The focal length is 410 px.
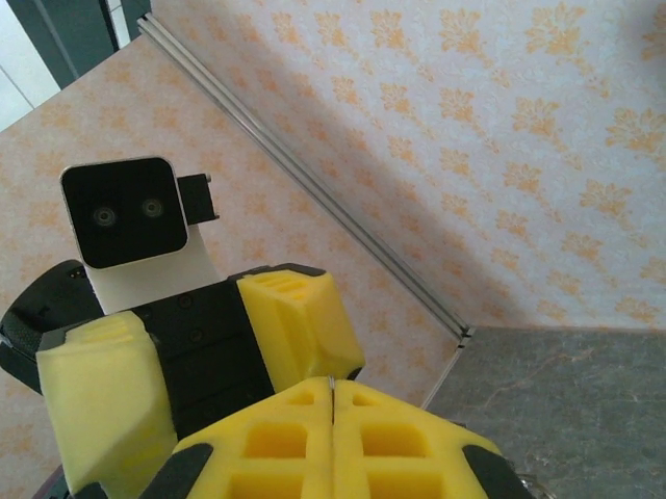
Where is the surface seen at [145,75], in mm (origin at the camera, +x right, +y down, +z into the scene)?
(-381, -339, 801)

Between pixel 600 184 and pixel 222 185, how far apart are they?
2.129ft

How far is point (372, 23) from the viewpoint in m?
0.48

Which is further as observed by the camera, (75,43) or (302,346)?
(75,43)

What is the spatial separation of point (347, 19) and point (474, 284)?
51.9 cm

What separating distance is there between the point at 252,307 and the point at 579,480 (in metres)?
0.53

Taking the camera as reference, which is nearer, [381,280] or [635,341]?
[635,341]

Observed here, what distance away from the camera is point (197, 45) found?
779 mm

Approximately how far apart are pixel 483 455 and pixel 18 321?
25.7 centimetres

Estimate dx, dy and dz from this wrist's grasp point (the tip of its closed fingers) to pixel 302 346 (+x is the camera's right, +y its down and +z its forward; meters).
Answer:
(-0.009, -0.009, 0.011)

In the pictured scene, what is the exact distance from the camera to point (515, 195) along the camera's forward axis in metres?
0.54

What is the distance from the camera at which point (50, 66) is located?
2.46 meters

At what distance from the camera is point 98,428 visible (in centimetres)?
9.3

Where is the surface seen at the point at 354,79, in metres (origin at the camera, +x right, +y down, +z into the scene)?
(0.024, -0.235, 0.572)

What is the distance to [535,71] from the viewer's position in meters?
0.40

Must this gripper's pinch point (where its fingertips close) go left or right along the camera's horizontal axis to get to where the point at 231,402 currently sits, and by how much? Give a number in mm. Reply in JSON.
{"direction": "left", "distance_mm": 40}

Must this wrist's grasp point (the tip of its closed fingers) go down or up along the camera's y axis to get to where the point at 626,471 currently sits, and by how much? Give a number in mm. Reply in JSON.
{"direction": "down", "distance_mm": 212}

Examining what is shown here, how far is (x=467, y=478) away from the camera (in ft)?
0.18

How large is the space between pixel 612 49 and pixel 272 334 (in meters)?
0.39

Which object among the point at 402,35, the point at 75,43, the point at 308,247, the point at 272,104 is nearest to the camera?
the point at 402,35

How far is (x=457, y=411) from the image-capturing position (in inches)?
28.62

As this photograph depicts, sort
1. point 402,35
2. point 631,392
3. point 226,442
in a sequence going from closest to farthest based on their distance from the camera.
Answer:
point 226,442
point 402,35
point 631,392

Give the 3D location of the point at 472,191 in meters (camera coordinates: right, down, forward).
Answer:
(0.197, -0.079, 0.590)

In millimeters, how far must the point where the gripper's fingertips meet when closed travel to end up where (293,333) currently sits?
22

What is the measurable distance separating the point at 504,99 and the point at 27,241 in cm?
77.7

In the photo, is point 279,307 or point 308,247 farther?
point 308,247

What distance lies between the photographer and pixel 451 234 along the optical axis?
27.87 inches
